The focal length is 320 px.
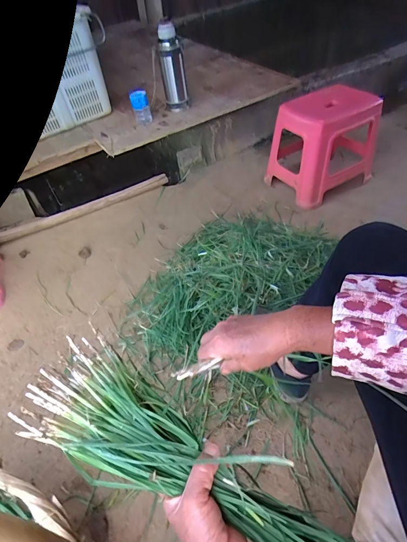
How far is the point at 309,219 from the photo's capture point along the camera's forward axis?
119.4 centimetres

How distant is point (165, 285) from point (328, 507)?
0.673 m

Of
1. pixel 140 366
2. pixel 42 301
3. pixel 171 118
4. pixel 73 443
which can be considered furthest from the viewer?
pixel 171 118

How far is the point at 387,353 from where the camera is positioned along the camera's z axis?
31.1 centimetres

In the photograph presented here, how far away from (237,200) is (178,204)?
0.247 metres

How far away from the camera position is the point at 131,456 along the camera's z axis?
1.142 feet

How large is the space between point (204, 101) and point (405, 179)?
0.906 metres

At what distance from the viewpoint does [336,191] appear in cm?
126.4

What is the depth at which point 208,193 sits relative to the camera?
1.396 metres

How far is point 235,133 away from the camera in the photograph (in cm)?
152.9

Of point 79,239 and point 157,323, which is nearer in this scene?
point 157,323

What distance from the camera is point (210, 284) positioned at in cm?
83.7

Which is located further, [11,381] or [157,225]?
[157,225]

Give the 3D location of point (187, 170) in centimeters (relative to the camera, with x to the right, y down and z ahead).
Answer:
(-7.3, -46.3, 148.8)

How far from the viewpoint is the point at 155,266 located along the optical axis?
108.7 cm

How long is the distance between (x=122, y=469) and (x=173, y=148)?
163.4cm

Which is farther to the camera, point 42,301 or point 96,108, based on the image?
point 96,108

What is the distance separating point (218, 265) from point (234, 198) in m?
0.529

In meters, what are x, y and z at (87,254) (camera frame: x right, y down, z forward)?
(-0.407, -0.058, 1.144)

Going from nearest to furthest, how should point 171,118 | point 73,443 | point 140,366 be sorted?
point 73,443 → point 140,366 → point 171,118

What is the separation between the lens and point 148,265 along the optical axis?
43.01 inches

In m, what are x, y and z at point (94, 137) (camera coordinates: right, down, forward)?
(-0.429, -0.527, 1.282)

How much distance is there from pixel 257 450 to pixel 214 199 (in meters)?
0.969
